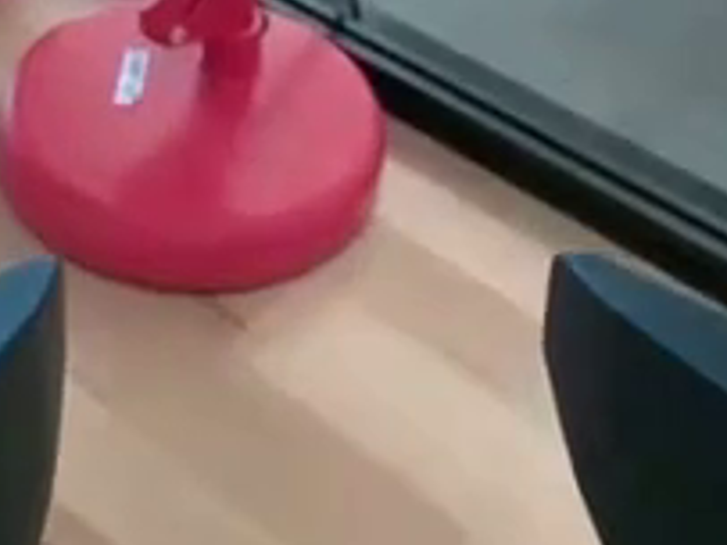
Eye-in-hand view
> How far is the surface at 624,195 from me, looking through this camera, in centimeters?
Approx. 44.9 centimeters
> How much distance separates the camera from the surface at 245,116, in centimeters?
Approx. 42.7 centimeters
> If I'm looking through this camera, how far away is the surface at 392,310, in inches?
Approx. 16.2 inches
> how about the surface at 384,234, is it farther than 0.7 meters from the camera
No
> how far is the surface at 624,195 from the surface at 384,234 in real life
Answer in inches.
Approx. 3.6 inches
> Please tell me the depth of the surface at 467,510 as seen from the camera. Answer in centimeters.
Approx. 36.3 centimeters
